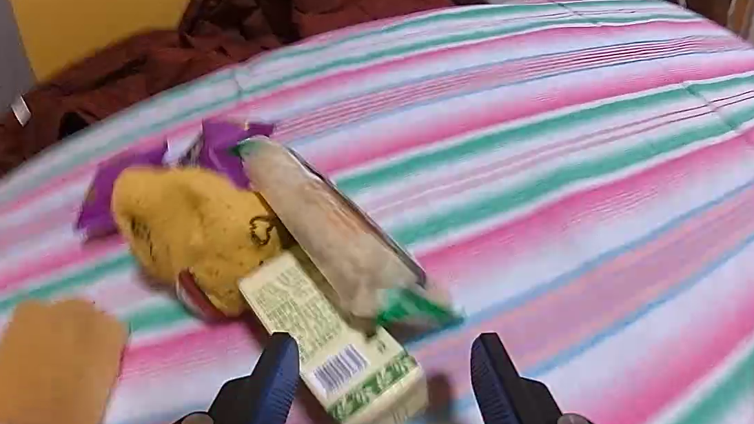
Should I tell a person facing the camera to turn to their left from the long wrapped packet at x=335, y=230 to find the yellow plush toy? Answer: no
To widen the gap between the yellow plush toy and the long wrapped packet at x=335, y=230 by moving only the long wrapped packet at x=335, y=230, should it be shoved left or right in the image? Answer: right
